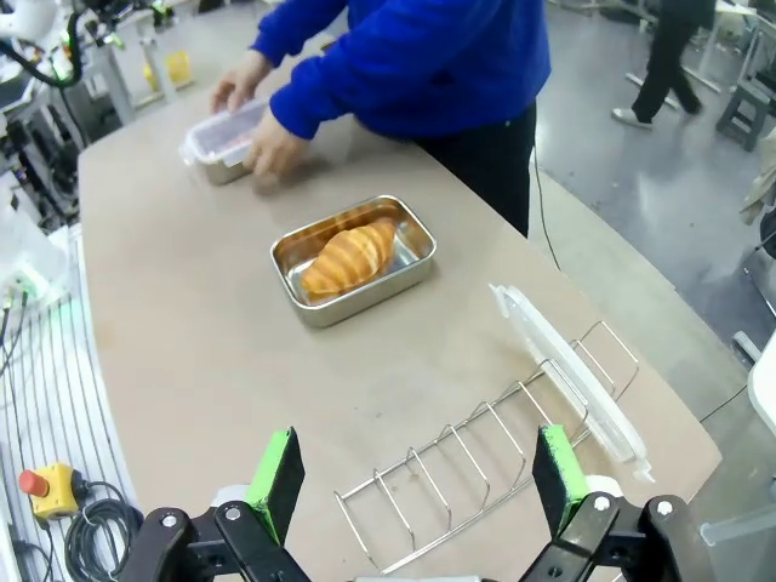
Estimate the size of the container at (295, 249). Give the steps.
Actual size ≈ 19.2 cm
Edge pixels: (287, 289), (423, 226)
Size in the image = √((423 − 287)² + (289 − 226)²) = 150 px
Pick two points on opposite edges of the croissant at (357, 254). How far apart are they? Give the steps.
Actual size ≈ 13.3 cm
Edge pixels: (301, 281), (393, 238)
Size in the image = √((393 − 301)² + (281 − 238)²) = 102 px
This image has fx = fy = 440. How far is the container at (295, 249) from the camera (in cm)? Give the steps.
Distance from the camera = focal length × actual size ÷ size in the image = 440 × 19.2 ÷ 150 = 56.3 cm
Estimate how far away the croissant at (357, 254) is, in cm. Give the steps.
Distance from the camera = focal length × actual size ÷ size in the image = 440 × 13.3 ÷ 102 = 57.4 cm
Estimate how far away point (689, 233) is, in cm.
174.4
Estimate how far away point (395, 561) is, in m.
0.372
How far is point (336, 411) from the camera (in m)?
0.466
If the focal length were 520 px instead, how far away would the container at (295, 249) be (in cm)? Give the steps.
Distance from the camera = focal length × actual size ÷ size in the image = 520 × 19.2 ÷ 150 = 66.6 cm
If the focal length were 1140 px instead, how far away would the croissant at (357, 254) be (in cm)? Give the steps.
Distance from the camera = focal length × actual size ÷ size in the image = 1140 × 13.3 ÷ 102 = 148.6 cm
